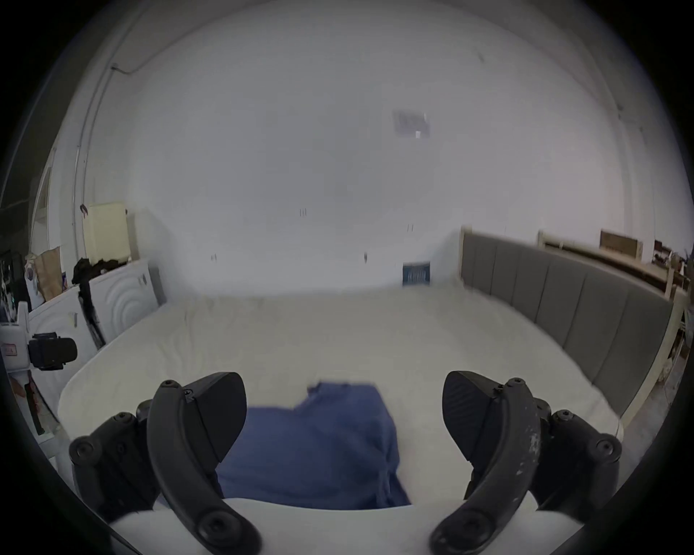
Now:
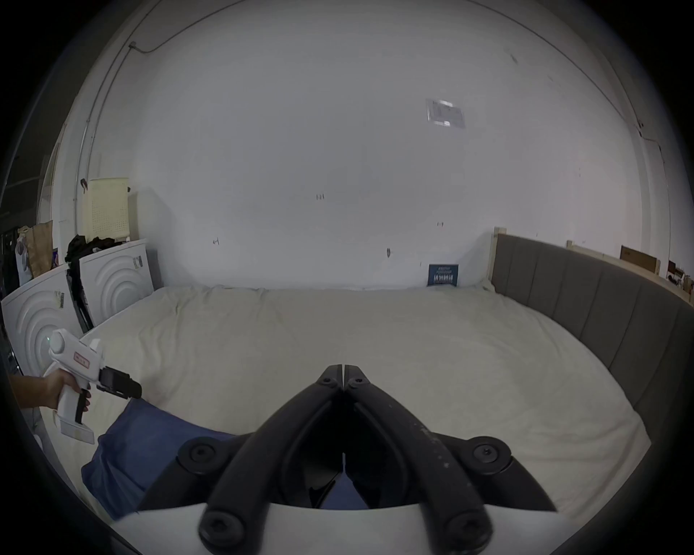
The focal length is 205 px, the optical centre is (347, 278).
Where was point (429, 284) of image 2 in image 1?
[404, 283]
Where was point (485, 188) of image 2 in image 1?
[451, 192]
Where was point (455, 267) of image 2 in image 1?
[427, 265]
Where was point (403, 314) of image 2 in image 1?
[377, 309]
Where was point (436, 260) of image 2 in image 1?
[409, 260]
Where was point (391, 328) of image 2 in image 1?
[366, 321]
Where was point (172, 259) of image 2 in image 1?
[173, 275]
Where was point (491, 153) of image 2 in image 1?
[456, 159]
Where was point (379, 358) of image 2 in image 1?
[355, 344]
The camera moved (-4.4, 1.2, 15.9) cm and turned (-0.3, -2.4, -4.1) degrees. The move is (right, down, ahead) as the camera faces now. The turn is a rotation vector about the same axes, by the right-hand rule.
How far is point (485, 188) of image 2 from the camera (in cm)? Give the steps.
In image 1: (451, 192)
Lens distortion: too large to triangulate
Estimated depth ≈ 89.2 cm
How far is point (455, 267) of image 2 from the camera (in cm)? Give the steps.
In image 1: (427, 265)
Lens distortion: too large to triangulate
Estimated depth ≈ 102.5 cm
